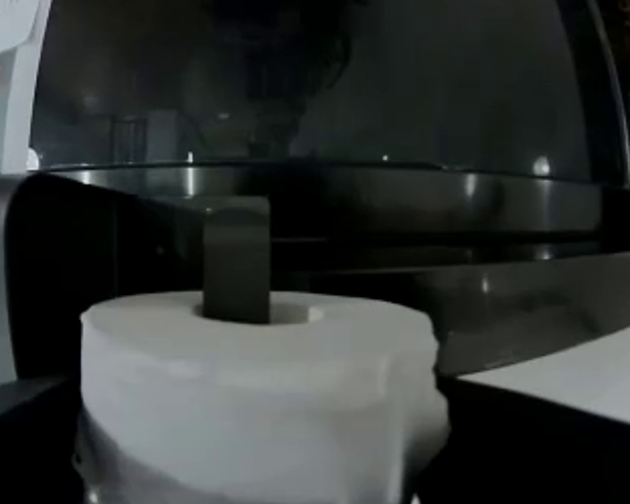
Query: Let me know the depth of the toilet paper roll at column 258, row 417. Give it in mm.
Result: 50 millimetres
Query: Of the surface at column 161, row 132 and the surface at column 529, row 181, which sits deeper in the scene?
Result: The surface at column 529, row 181
Query: Please determine how far apart the surface at column 161, row 132 and the toilet paper roll at column 258, row 417 are. Give it in mm.
Result: 395 millimetres
Query: Compute the depth of the surface at column 391, row 235 in camera coordinates. Give it in mm.
Result: 399 millimetres
Query: Estimate depth: the surface at column 118, row 61. Give it in mm.
Result: 322 millimetres
